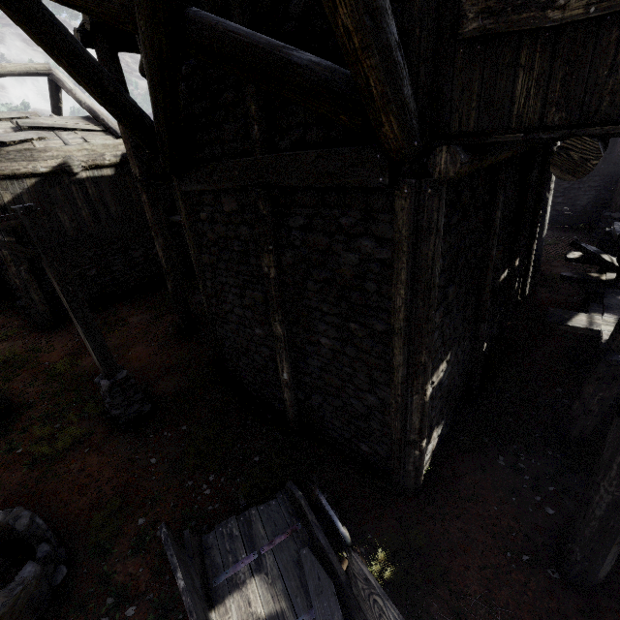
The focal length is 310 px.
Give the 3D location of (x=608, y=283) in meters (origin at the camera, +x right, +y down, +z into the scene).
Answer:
(6.01, -0.54, 6.24)

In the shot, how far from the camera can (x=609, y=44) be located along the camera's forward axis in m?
2.18

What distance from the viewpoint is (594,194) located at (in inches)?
553

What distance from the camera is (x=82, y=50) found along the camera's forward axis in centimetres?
448

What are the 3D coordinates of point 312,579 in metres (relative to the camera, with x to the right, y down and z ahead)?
(0.03, 3.20, 3.68)

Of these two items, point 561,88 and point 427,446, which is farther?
point 427,446

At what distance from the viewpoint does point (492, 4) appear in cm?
239

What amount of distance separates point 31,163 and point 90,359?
22.1 feet

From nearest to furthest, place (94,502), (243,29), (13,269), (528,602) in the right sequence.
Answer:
(243,29) → (528,602) → (94,502) → (13,269)

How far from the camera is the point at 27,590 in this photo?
4.08m

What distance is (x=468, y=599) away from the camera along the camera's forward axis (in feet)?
13.4

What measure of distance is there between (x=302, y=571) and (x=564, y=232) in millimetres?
17475

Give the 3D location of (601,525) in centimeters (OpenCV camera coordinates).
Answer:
(329, 243, 350)

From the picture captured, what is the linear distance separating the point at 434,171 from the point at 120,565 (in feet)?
22.6

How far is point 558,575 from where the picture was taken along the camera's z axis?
4.16 metres

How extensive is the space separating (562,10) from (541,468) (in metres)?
6.23

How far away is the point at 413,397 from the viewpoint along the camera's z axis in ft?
14.2

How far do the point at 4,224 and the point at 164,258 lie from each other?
3.67m

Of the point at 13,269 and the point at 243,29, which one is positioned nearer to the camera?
the point at 243,29

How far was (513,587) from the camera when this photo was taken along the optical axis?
4.12 meters

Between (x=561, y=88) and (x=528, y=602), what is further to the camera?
(x=528, y=602)

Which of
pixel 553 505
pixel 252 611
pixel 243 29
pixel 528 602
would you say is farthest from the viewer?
pixel 553 505

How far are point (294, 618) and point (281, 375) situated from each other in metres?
3.51
